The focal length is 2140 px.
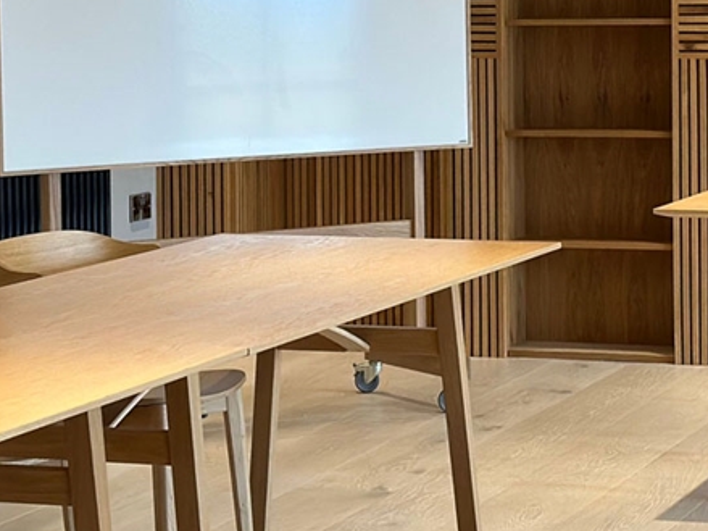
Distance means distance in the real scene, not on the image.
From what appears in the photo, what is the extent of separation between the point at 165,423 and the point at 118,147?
2.31m

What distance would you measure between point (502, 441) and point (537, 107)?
6.70 feet

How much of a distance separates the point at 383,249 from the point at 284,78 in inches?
87.2

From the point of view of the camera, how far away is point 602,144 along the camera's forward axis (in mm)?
8172

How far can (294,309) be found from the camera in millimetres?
4186

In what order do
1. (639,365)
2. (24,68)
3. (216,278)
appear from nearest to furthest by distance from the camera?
(216,278), (24,68), (639,365)

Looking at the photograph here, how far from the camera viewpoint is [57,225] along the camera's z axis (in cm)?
673

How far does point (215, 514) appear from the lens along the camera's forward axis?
5765 millimetres

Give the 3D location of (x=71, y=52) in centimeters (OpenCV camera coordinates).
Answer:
(-88, -67, 678)

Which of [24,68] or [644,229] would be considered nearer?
[24,68]

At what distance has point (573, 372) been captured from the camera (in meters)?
7.84

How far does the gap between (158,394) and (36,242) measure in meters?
0.47

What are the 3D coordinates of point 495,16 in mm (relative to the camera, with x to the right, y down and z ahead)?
(532, -934, 8010)

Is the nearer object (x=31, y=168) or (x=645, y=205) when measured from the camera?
(x=31, y=168)

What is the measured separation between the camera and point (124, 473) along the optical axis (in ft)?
20.9

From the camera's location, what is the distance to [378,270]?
471cm

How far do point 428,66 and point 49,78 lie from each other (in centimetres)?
140

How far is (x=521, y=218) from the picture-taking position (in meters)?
8.33

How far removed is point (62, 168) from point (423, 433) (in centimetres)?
140

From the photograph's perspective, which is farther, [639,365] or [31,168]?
[639,365]

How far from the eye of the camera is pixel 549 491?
592 cm

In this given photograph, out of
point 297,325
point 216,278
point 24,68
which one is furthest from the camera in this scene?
point 24,68

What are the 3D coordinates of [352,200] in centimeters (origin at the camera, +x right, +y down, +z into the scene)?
(-1, -25, 847)
